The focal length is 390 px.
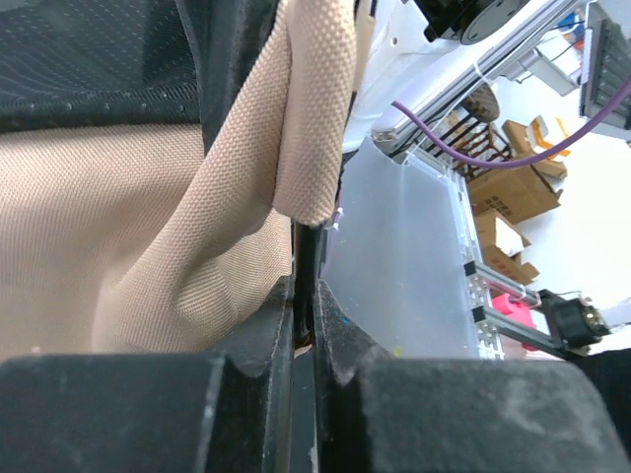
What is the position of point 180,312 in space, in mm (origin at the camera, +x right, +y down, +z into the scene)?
(-35, 20, 106)

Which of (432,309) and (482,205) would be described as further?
(482,205)

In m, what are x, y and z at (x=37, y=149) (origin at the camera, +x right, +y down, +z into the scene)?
(-0.070, -0.023, 0.099)

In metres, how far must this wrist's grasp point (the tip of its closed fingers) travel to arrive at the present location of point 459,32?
0.308

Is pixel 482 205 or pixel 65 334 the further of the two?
pixel 482 205

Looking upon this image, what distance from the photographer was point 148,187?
0.102m

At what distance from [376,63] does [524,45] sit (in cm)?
43.5

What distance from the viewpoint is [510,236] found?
1.974 m

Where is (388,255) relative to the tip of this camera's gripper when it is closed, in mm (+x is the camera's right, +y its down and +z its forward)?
(152, 11, 569)

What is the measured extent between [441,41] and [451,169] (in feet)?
2.374

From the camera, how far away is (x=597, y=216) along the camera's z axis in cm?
197.2

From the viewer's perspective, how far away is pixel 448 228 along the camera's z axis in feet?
2.939

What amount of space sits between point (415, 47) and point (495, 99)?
1810 millimetres

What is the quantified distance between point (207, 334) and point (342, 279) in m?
0.516

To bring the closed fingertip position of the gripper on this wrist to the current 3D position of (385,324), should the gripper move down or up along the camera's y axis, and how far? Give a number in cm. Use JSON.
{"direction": "down", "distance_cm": 12.1}

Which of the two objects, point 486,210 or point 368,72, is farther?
point 486,210

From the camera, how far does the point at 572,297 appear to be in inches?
36.77

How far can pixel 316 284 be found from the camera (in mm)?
118

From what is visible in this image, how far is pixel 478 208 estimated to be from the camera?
2289 mm

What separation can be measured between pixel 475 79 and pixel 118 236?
78.2cm

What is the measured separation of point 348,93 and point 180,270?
6.0 cm

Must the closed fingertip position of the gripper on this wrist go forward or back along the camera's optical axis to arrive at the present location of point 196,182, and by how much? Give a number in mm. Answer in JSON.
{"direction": "back", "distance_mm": 61}

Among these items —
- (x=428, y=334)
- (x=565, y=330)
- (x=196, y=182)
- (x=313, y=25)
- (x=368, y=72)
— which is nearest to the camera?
(x=313, y=25)

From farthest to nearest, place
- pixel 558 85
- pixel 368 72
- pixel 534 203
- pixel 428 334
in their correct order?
1. pixel 534 203
2. pixel 558 85
3. pixel 428 334
4. pixel 368 72

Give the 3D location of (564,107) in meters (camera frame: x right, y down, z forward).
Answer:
(1.516, -0.781, 2.256)

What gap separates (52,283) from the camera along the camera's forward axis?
0.386ft

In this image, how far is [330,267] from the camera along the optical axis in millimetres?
615
